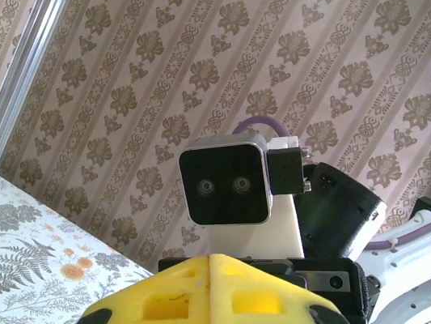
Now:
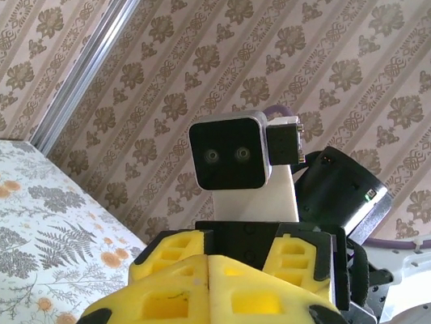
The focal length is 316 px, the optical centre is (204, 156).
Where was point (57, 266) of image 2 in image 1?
[8, 290]
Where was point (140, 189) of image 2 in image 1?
[100, 191]
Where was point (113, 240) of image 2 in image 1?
[75, 250]
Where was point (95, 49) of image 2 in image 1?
[28, 48]
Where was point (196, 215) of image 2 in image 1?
[160, 211]
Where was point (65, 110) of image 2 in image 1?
[8, 119]
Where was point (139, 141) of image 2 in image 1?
[91, 141]
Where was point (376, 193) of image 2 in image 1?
moved
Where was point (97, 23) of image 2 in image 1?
[26, 20]
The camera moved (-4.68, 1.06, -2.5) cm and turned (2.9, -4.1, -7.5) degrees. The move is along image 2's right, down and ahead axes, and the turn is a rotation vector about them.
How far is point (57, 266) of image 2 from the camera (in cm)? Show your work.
Match in image 1: (8, 290)
Lens distortion: small
Corrected for the turn = (8, 290) rotated by (-2.9, 4.1, 7.5) degrees = (18, 278)
Shift in x = 18 - 57 = -39 px
Pixels from centre = 18 - 204 = -186 px
Depth = (focal length * move right - pixels from centre * move ahead) / shift = (316 * (-4.68) - (-186) * (-2.5)) / (-39) = (-1478.88 - 465) / (-39) = -1943.88 / (-39) = 49.8 cm
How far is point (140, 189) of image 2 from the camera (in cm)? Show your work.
Match in image 1: (100, 191)
Lens distortion: small
Corrected for the turn = (100, 191) rotated by (-2.9, 4.1, 7.5) degrees = (119, 194)
Shift in x = 119 - 140 = -21 px
Pixels from centre = 119 - 204 = -85 px
Depth = (focal length * move right - pixels from centre * move ahead) / shift = (316 * (-4.68) - (-85) * (-2.5)) / (-21) = (-1478.88 - 212.5) / (-21) = -1691.38 / (-21) = 80.5 cm
